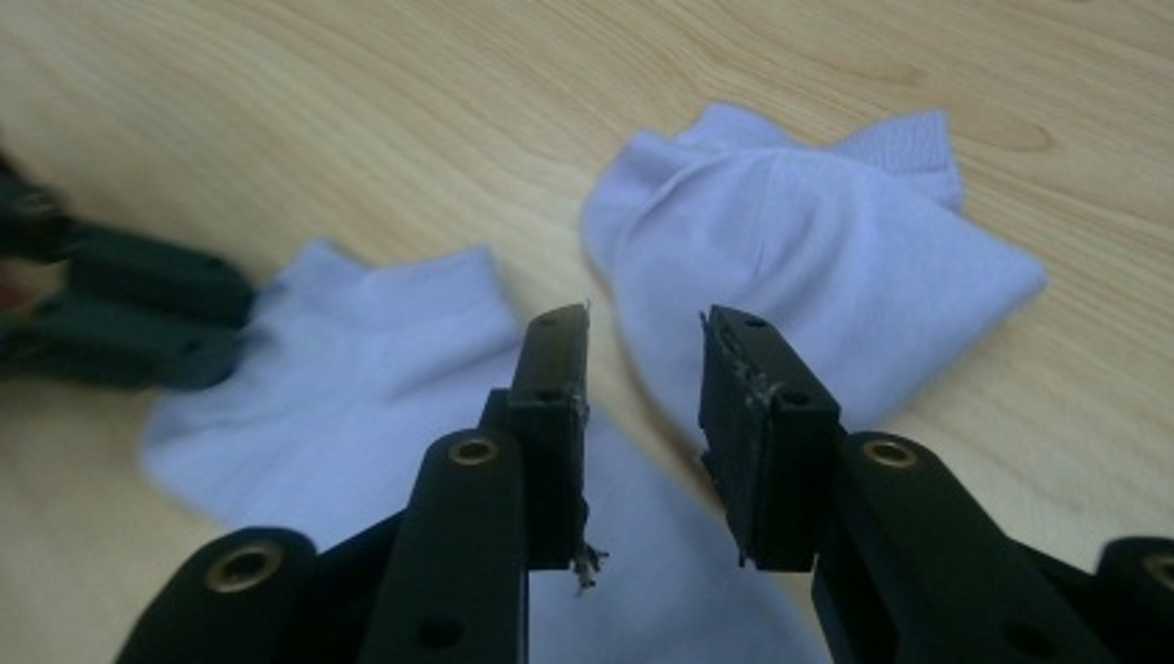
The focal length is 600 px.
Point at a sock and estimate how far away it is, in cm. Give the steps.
Pixel: (743, 219)
Endpoints: (635, 359), (947, 154)
Size in the image = sqrt((947 - 635)^2 + (359 - 154)^2) = 373 px
Real size ≈ 9.7 cm
Depth = focal length * real size / size in the image = 600 * 9.7 / 373 = 15.6 cm
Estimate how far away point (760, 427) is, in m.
0.074
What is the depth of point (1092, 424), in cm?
13.9
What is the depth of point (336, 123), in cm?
19.8
